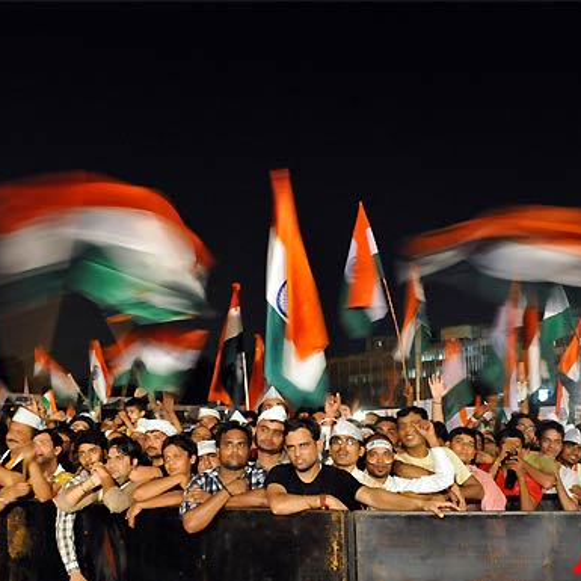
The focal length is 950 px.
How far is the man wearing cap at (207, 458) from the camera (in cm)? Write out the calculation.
Edge pixels: (205, 440), (207, 470)
Physical size ≈ 24.1 cm
Apparent size = √((207 − 205)² + (470 − 440)²) = 30 px
Depth = focal length × physical size ÷ apparent size = 950 × 24.1 ÷ 30 = 763.2 cm
